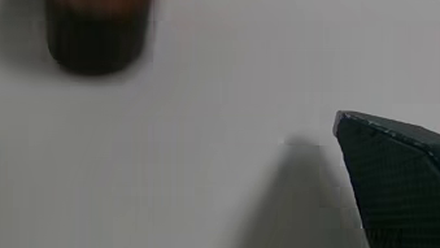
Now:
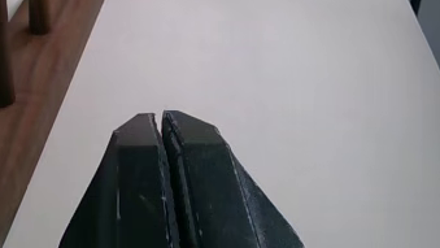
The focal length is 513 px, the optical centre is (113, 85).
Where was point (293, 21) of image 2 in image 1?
out of view
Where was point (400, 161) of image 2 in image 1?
out of view
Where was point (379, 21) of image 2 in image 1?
out of view
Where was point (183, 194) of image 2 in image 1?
on the gripper
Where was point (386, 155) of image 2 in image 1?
out of view
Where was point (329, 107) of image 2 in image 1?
out of view
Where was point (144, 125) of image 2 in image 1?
on the gripper
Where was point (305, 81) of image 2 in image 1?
out of view
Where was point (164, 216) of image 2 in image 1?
on the gripper
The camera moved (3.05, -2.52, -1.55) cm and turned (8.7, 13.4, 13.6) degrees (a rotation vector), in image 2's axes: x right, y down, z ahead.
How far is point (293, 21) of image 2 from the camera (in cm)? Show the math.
Match in image 1: out of view, so can't triangulate
Depth by eye: about 22.2 cm
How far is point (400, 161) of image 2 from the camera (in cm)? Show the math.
Match in image 1: out of view, so can't triangulate
Depth by eye: about 16.5 cm
